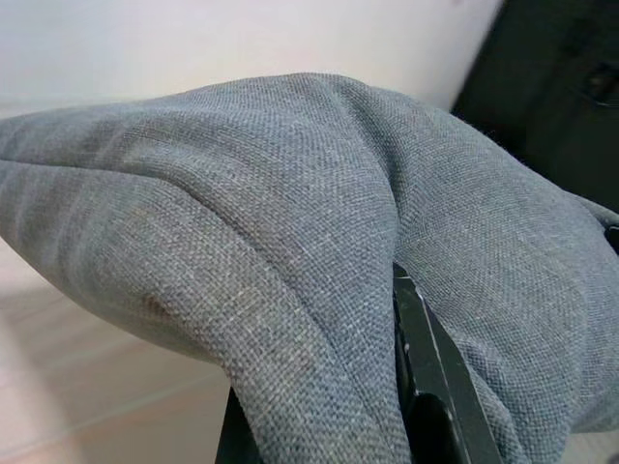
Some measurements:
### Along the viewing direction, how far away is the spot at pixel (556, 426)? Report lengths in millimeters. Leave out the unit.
81

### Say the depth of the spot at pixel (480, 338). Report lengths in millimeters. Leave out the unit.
88

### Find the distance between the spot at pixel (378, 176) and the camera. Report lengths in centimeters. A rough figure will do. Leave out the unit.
10

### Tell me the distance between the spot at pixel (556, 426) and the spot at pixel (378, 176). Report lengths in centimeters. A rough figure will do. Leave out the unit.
7

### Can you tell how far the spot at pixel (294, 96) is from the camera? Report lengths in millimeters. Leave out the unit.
113

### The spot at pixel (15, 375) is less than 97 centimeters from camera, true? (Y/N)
Y

